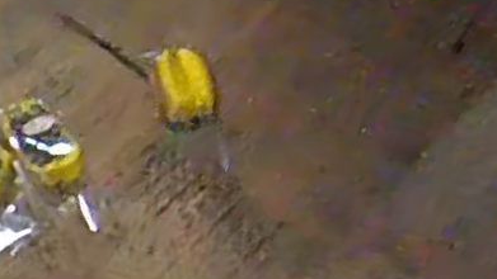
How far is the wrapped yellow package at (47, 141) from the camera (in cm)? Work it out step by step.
Edge pixels: (11, 104), (73, 183)
Actual span ~ 12.5 cm
Apparent span = sqrt((73 - 11)**2 + (183 - 104)**2) = 100 px
Focal length ~ 900 px
Distance from the camera = focal length * actual span / apparent span = 900 * 12.5 / 100 = 112.5 cm
